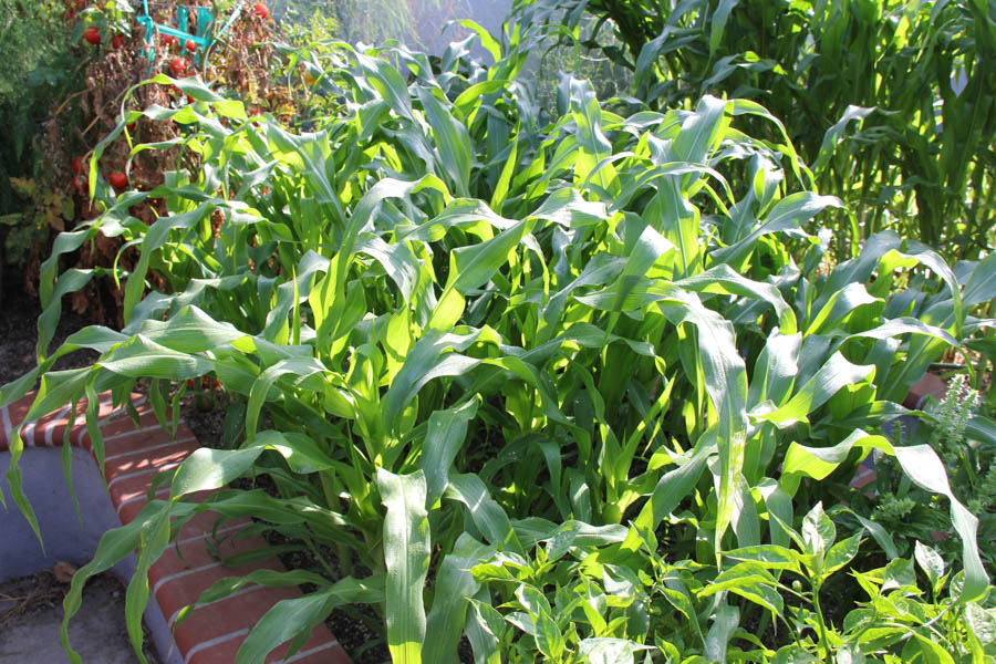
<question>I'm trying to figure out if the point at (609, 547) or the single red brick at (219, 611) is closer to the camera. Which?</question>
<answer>the point at (609, 547)</answer>
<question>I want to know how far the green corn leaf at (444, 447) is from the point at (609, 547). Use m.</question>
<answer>0.25 metres</answer>
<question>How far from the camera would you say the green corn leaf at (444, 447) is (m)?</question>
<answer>1.41 metres</answer>
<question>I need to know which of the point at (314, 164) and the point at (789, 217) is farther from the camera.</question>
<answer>the point at (314, 164)</answer>
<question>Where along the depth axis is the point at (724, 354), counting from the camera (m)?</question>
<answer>1.40 metres</answer>
